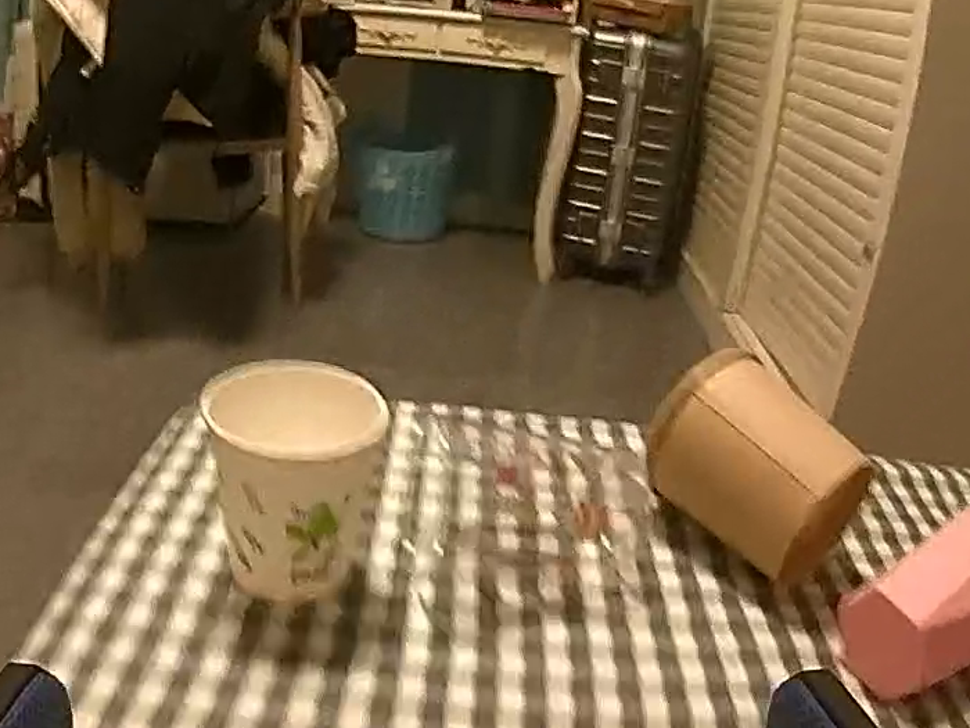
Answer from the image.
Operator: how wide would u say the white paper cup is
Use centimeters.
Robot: 6.2cm
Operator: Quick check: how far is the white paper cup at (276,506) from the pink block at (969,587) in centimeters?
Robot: 28.2cm
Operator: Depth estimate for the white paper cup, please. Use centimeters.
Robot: 31.2cm
